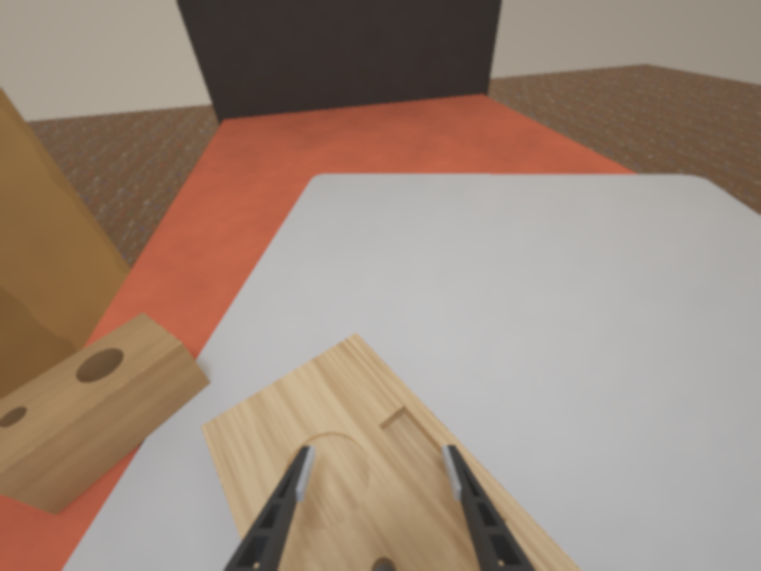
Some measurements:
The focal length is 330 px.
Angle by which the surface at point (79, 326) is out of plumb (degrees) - 0 deg
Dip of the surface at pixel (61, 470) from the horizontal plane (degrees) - 90 deg
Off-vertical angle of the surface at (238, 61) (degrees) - 0 deg
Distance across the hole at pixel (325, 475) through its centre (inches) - 1.4 in
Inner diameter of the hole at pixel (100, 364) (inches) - 0.8 in
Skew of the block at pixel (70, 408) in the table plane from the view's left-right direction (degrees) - 56 deg
